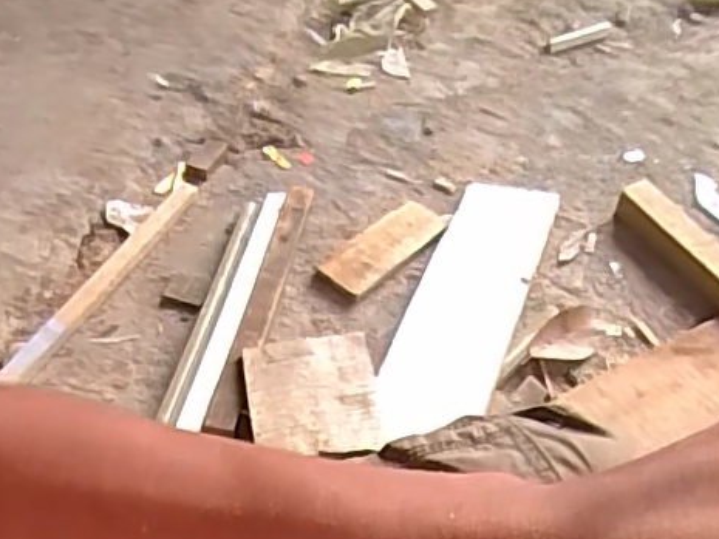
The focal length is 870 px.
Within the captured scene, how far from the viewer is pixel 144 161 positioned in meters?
1.132

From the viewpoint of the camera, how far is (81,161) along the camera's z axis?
111.9 centimetres

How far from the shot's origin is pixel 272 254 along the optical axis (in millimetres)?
1022

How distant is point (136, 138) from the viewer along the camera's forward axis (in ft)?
3.793

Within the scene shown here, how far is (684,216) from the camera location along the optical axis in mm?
1065

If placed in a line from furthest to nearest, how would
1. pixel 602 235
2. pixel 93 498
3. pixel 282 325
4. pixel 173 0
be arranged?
pixel 173 0 > pixel 602 235 > pixel 282 325 > pixel 93 498

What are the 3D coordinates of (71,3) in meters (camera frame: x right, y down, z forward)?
(-0.467, -0.433, 1.410)

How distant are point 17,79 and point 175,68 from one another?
0.248m

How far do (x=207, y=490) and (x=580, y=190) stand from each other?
94.8 cm

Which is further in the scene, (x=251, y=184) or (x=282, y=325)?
(x=251, y=184)

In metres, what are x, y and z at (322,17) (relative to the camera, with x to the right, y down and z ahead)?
(-0.060, -0.411, 1.406)

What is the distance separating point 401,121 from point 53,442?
986mm

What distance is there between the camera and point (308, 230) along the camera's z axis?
1072 mm

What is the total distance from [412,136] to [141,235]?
0.400 meters

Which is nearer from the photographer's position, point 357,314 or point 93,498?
point 93,498

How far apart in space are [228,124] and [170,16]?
0.912 ft

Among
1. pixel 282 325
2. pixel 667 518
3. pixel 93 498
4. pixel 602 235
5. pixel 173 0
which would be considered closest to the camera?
pixel 667 518

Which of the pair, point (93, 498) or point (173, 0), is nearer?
point (93, 498)

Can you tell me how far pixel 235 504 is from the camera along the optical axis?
26.5 cm

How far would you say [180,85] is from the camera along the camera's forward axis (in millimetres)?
1231

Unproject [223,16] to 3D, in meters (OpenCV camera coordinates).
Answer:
(-0.215, -0.401, 1.366)

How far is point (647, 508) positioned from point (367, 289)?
806mm

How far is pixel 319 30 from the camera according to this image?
1.382 m
